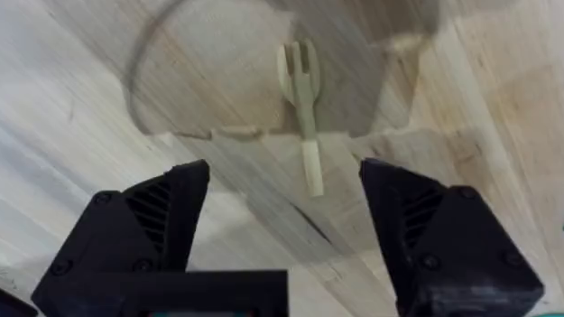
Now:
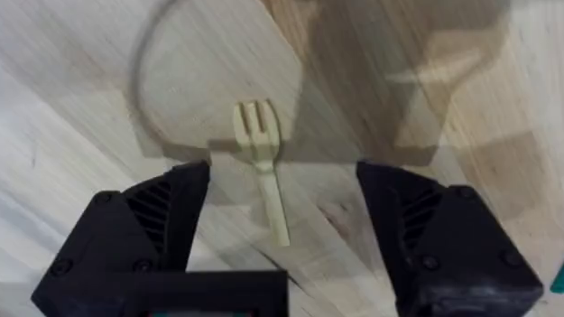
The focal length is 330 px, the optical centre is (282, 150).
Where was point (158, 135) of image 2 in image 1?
[200, 82]
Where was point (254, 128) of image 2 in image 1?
[297, 68]
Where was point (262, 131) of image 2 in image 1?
[304, 71]
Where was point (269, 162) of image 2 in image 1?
[309, 105]
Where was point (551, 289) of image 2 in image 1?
[563, 229]
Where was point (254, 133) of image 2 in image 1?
[297, 73]
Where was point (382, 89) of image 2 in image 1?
[418, 26]
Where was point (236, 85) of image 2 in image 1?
[281, 25]
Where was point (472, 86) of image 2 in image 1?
[500, 20]
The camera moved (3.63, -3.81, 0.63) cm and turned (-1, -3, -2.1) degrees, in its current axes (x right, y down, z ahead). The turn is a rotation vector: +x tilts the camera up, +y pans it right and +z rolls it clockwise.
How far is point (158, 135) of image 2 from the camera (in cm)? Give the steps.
Same point in image 1: (200, 82)
Lens distortion: small
Corrected for the turn = (200, 82) rotated by (1, 3, 2.1) degrees = (220, 74)
Parallax in x = 220 - 158 = 62 px
Pixels from centre = 220 - 282 = -62 px
Depth = (focal length * move right - pixels from centre * move ahead) / parallax = (330 * 3.63 - (-62) * 0.63) / 62 = (1197.9 - (-39.06)) / 62 = 1236.96 / 62 = 20.0 cm
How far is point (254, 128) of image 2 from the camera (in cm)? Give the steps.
Same point in image 1: (297, 68)
Lens distortion: small
Corrected for the turn = (297, 68) rotated by (1, 3, 2.1) degrees = (318, 62)
Parallax in y = 62 - 128 = -66 px
Pixels from centre = 62 - 150 = -88 px
Depth = (focal length * move down - pixels from centre * move ahead) / parallax = (330 * (-3.81) - (-88) * 0.63) / (-66) = (-1257.3 - (-55.44)) / (-66) = -1201.86 / (-66) = 18.2 cm
